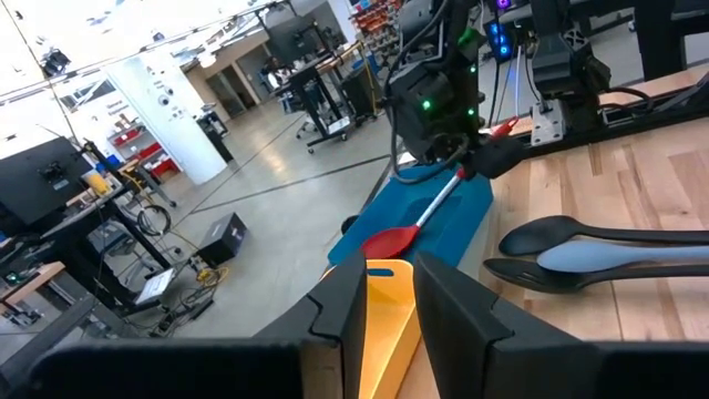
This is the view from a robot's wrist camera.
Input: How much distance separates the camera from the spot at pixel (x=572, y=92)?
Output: approximately 56.4cm
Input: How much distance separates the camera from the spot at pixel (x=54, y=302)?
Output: approximately 266.3cm
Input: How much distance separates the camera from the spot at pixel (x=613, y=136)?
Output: approximately 56.7cm
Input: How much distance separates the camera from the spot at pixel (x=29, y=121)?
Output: approximately 409.1cm
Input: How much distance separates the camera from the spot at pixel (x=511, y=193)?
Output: approximately 58.4cm
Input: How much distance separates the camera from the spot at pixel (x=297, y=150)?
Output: approximately 518.4cm
